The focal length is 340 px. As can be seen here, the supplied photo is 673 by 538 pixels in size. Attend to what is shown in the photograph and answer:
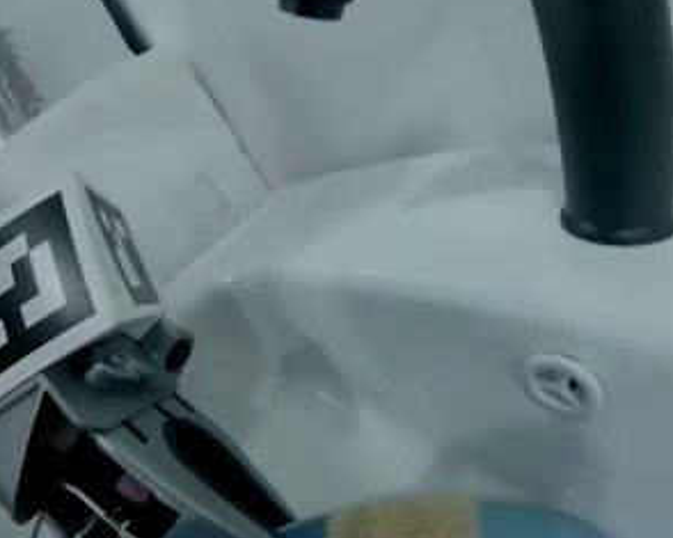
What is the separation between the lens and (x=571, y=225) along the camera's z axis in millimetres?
117

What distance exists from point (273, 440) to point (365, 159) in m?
0.246

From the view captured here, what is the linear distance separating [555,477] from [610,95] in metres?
0.142

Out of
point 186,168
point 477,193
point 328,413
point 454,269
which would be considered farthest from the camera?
point 186,168

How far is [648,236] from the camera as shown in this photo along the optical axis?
93 millimetres

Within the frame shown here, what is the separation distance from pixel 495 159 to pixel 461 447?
0.547 ft

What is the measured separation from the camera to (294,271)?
0.774 feet

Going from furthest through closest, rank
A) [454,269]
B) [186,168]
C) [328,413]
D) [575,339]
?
[186,168] > [328,413] > [454,269] > [575,339]

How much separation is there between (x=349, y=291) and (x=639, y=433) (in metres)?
0.152

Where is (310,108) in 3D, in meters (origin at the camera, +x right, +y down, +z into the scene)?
(-0.026, -0.144, 0.323)

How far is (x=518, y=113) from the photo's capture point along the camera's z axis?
18.8 cm

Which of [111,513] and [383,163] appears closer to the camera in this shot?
[111,513]

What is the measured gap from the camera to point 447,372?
0.477ft

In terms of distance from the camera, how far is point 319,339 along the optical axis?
0.800 feet

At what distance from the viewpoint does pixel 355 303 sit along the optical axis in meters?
0.192

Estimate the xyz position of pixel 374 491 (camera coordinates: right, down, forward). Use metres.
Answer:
(0.020, 0.132, 0.177)

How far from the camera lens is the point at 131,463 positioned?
109 millimetres

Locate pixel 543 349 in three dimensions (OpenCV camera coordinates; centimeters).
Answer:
(6.8, 2.3, 10.0)

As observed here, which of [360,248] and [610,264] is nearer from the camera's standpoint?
[610,264]

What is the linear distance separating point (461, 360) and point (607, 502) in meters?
0.086

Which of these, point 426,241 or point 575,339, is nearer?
point 575,339

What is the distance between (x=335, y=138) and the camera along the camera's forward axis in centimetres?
32.1

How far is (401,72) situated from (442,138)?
0.175ft
